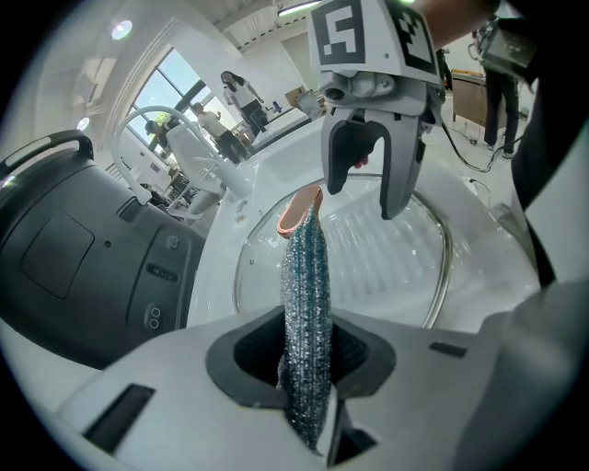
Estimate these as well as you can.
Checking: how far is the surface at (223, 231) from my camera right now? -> I'd say 31.1 cm.
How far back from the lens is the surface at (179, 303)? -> The camera is 26.2 cm from the surface at (179, 303).
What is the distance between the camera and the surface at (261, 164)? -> The surface at (261, 164) sits about 51.2 cm away.
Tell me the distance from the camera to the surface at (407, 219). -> Close to 15.9 cm.
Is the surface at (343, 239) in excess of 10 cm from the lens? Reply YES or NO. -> YES
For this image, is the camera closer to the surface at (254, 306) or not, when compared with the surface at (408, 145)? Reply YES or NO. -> NO
